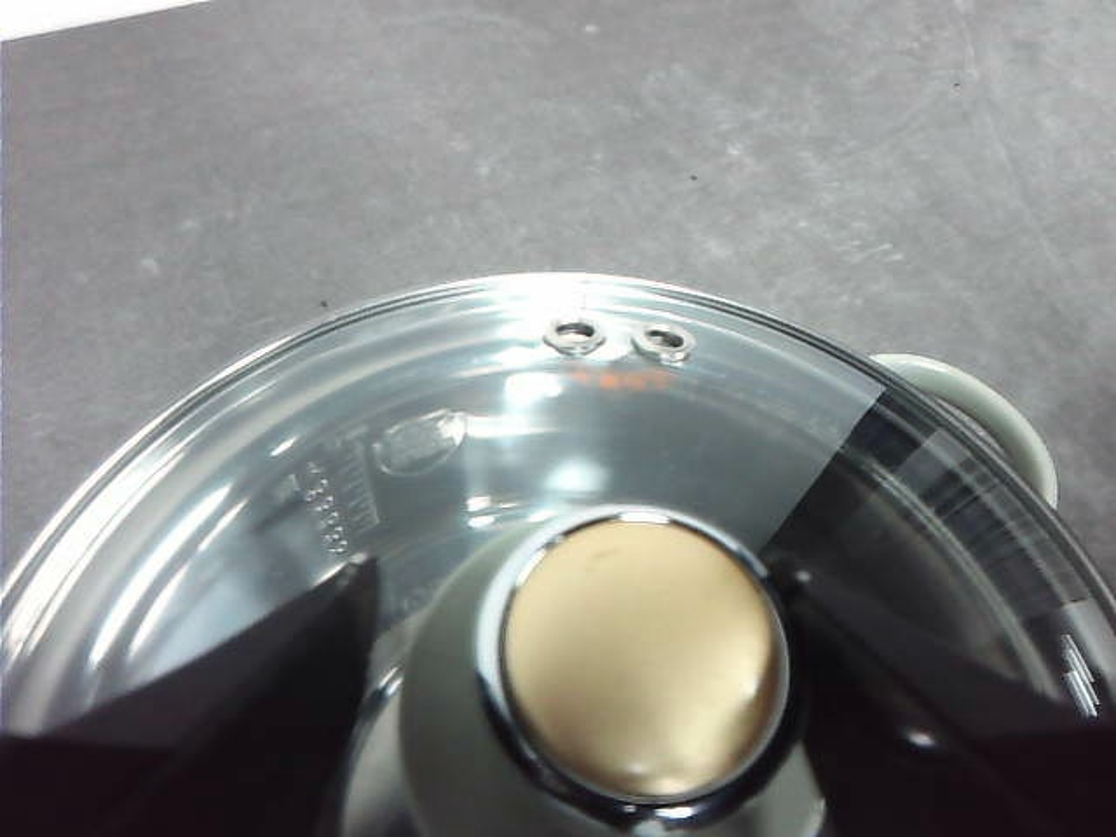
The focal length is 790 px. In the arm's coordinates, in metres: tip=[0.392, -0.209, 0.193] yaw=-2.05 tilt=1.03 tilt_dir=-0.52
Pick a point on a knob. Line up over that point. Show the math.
Knob: at (642, 661)
Where the gripper would land: (570, 579)
Error right in the image ≈ 0.009 m
Error up in the image ≈ -0.020 m
Image right, in the arm's axes = (cos(yaw), sin(yaw)) = (cos(-2.05), sin(-2.05)) = (-0.461, -0.887)
Image up, in the arm's axes = (-sin(yaw), cos(yaw)) = (0.887, -0.461)
Move = error right * image right + error up * image up = 0.009 * (-0.461, -0.887) + (-0.020) * (0.887, -0.461) = (-0.022, 0.001) m
Goal = tip + move = (0.392, -0.209) + (-0.022, 0.001) = (0.370, -0.208) m
Distance to move = sqrt((-0.022)^2 + 0.001^2) = 0.022 m
Lined up before the move (within 0.02 m)? 0.022 >= 0.02, so no
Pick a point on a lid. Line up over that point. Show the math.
Lid: at (436, 469)
Where the gripper would land: (570, 579)
Error right in the image ≈ -0.032 m
Error up in the image ≈ 0.059 m
Image right, in the arm's axes = (cos(yaw), sin(yaw)) = (cos(-2.05), sin(-2.05)) = (-0.461, -0.887)
Image up, in the arm's axes = (-sin(yaw), cos(yaw)) = (0.887, -0.461)
Move = error right * image right + error up * image up = -0.032 * (-0.461, -0.887) + 0.059 * (0.887, -0.461) = (0.067, 0.001) m
Goal = tip + move = (0.392, -0.209) + (0.067, 0.001) = (0.459, -0.208) m
Distance to move = sqrt(0.067^2 + 0.001^2) = 0.067 m
Lined up before the move (within 0.02 m)? 0.067 >= 0.02, so no
